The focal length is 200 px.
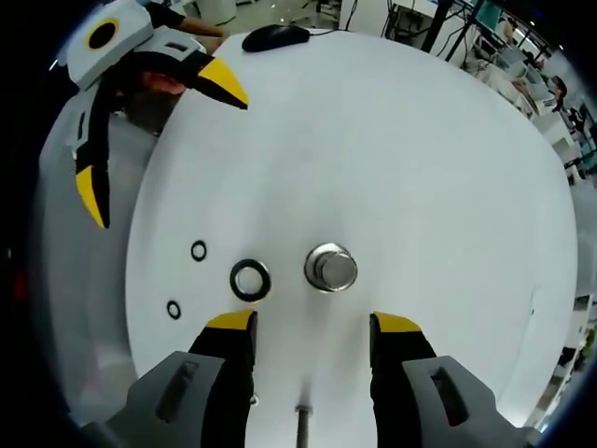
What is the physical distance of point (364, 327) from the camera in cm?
14.3

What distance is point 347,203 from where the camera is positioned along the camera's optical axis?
16.3cm

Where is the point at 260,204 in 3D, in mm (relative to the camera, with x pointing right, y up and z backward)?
(-37, 20, -164)

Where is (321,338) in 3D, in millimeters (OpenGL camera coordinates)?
(13, -89, -143)

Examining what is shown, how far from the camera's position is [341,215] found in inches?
6.34

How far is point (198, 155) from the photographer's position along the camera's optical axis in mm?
176

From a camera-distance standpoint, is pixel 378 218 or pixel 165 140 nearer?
pixel 378 218

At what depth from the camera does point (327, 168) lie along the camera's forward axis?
6.64 inches

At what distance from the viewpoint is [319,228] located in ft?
0.523

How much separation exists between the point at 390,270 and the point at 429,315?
0.062m

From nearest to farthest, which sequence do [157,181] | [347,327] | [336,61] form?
[347,327], [157,181], [336,61]

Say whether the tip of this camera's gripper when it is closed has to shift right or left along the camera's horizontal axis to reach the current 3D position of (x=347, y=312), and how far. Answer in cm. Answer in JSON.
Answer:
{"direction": "right", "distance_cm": 3.0}

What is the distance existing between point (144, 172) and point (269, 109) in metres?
0.171

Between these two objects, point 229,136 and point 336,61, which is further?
point 336,61

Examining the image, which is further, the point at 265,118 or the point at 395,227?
the point at 265,118

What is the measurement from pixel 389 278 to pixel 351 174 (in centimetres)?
9.6

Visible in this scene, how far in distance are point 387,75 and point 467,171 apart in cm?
16.7

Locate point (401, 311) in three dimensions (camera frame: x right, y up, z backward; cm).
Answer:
(8.3, -7.1, -14.5)

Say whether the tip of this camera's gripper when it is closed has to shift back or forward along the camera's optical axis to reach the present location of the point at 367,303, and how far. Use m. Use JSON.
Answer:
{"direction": "forward", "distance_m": 0.022}

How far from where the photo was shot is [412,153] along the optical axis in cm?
17.1

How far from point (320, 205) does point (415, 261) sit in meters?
0.097

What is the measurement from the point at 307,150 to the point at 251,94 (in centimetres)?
11.1

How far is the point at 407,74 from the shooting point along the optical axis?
19.8cm

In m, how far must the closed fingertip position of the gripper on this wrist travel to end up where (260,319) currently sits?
0.047

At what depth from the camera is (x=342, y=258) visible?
88mm

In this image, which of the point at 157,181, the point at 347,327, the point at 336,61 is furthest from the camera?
the point at 336,61

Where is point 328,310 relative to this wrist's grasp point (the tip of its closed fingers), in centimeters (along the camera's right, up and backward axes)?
(1.5, -0.3, -2.2)
